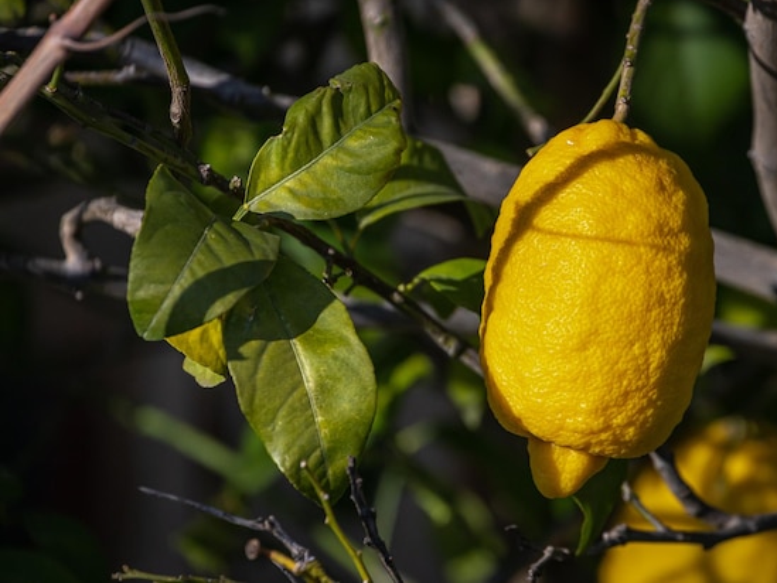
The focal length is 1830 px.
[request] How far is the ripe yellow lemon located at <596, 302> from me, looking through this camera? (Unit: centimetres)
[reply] about 50.3 cm
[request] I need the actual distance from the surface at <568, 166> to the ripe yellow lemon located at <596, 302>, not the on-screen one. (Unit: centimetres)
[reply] about 4.2 cm
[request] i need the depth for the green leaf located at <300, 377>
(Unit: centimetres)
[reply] about 51.0 cm
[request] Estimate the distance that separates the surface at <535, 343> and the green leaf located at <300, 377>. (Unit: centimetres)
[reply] about 6.6 cm
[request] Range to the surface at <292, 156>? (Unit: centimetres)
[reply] about 52.0 cm
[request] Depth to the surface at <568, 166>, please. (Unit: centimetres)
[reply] about 52.0 cm
